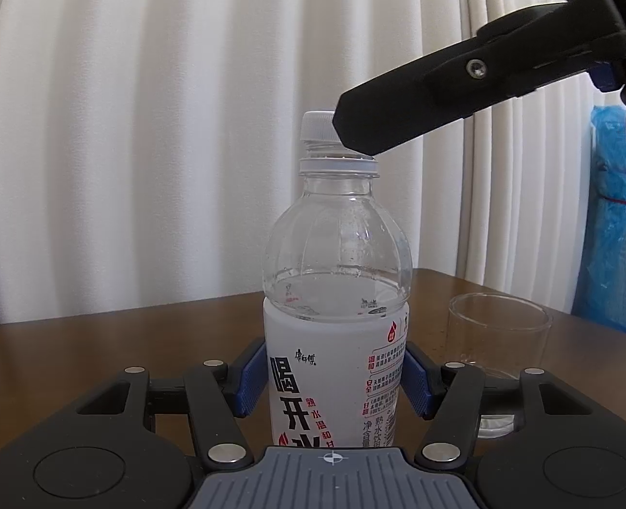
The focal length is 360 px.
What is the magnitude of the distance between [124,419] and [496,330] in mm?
194

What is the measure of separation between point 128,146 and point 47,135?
0.397 ft

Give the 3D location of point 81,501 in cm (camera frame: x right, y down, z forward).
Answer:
(-4.0, 4.1, 4.1)

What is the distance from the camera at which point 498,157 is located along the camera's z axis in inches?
27.10

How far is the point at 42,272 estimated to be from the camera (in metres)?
0.387

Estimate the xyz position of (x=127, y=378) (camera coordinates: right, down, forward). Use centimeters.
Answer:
(-5.2, 3.3, 8.6)

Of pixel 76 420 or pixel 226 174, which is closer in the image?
pixel 76 420

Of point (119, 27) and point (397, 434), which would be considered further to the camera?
point (119, 27)

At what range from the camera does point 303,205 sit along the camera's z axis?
5.09 inches

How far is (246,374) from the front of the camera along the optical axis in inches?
4.32

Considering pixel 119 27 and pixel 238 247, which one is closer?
pixel 119 27

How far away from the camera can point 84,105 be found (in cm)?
36.8

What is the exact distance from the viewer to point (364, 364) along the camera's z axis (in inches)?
4.80

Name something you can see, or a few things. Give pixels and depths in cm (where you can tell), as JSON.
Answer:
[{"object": "brown table", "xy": [92, 347], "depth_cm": 32.4}, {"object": "empty clear glass", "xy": [498, 337]}, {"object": "clear water bottle", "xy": [336, 313]}]

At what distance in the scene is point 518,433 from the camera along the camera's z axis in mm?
60

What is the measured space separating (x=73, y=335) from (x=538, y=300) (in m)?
1.163

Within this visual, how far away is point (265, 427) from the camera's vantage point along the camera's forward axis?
23.1 cm

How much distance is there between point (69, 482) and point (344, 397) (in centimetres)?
9.8
